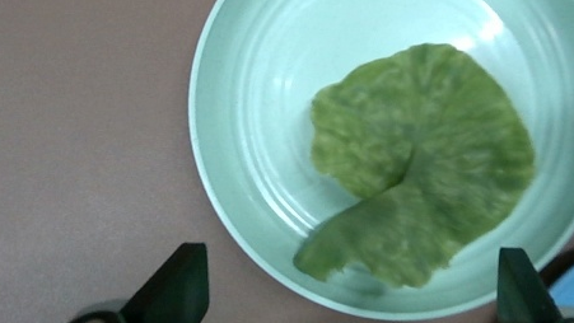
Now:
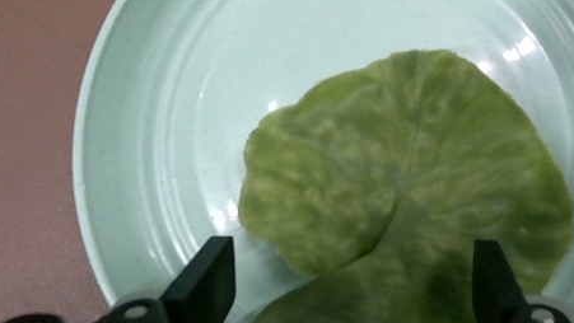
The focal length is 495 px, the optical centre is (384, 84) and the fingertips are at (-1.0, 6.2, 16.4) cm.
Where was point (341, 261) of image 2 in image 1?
[375, 191]
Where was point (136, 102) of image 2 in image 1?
[225, 80]
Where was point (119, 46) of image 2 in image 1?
[213, 41]
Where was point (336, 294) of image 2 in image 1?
[378, 208]
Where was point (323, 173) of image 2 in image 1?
[361, 131]
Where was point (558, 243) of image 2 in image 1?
[523, 179]
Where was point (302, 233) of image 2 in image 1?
[350, 171]
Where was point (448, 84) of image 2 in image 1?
[450, 68]
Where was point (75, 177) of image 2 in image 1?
[192, 134]
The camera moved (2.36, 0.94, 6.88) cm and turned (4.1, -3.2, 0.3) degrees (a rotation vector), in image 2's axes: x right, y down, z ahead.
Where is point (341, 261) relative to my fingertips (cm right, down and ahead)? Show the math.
Match in image 1: (375, 191)
Lens distortion: small
Corrected for the turn = (375, 191) rotated by (-4.1, 3.2, -0.3) degrees = (403, 229)
Shift in x = 403 - 341 = 62 px
Pixels from centre = 403 - 384 = 19 px
Depth = (focal length * move right - pixels from centre * move ahead) / shift = (495 * 2.36 - 19 * 6.88) / 62 = (1168.2 - 130.72) / 62 = 1037.48 / 62 = 16.7 cm
Right of the camera = (x - centre x) * depth / focal length = (341 - 384) * 16.7 / 495 = -1.5 cm
Down from the camera = (y - centre y) * depth / focal length = (261 - 84) * 16.7 / 495 = 6.0 cm
From the fingertips = (right, down, depth) - fingertips = (-1.5, 6.0, 16.7) - (-1.0, 6.2, 16.4) = (-0.5, -0.2, 0.3) cm
If I closed now, would that point be between the fingertips? yes
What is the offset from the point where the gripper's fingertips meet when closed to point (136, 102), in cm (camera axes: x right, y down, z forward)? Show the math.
Match in image 1: (225, 80)
Lens distortion: small
Corrected for the turn = (225, 80) rotated by (-4.1, 3.2, -0.3) degrees = (255, 116)
Shift in x = 255 - 136 = 119 px
Pixels from centre = 255 - 384 = -129 px
Depth = (focal length * move right - pixels from centre * move ahead) / shift = (495 * 2.36 - (-129) * 6.88) / 119 = (1168.2 - (-887.52)) / 119 = 2055.72 / 119 = 17.3 cm
Right of the camera = (x - centre x) * depth / focal length = (136 - 384) * 17.3 / 495 = -8.7 cm
Down from the camera = (y - centre y) * depth / focal length = (102 - 84) * 17.3 / 495 = 0.6 cm
From the fingertips = (right, down, depth) - fingertips = (-8.7, 0.6, 17.3) - (-1.0, 6.2, 16.4) = (-7.7, -5.6, 0.9) cm
If I closed now, would that point be between the fingertips? no
